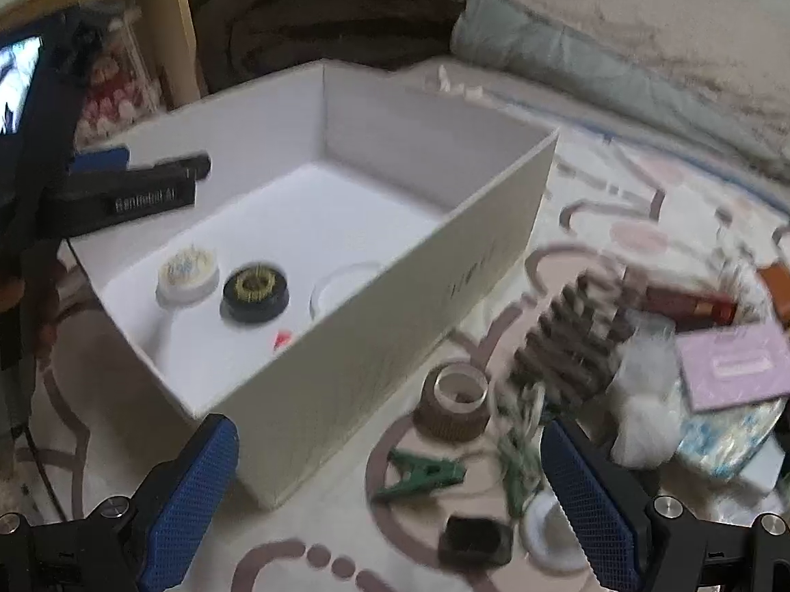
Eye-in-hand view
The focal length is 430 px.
[request] Along the camera axes (x right, y down, z forward), how far is the round white tape measure from the camera in each direction? Give signed values in inches.
[reply] -6.3, -1.1, 12.3
[request] Taking the camera as the origin, where is the brown tape roll? Express it as x, y, z in inches along x right, y down, z forward.
[reply] 1.5, 2.0, 9.1
[request] What is the camera-relative position of the pink card, in inches, with the axes x right, y down, z forward?
[reply] 9.1, 1.5, 8.2
